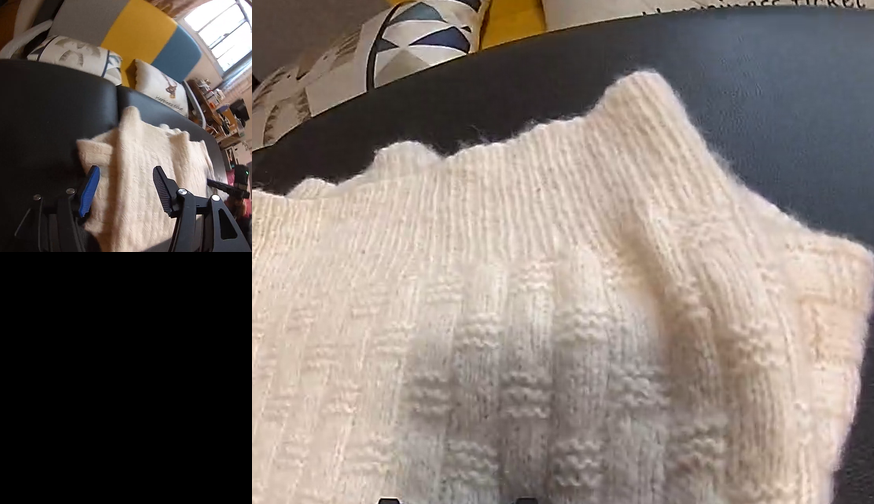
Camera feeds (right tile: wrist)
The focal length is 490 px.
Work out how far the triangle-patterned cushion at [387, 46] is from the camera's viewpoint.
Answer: Depth: 59.2 centimetres.
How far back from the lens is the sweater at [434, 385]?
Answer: Maybe 13.6 centimetres.
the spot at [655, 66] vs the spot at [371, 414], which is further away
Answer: I'd go with the spot at [655, 66].
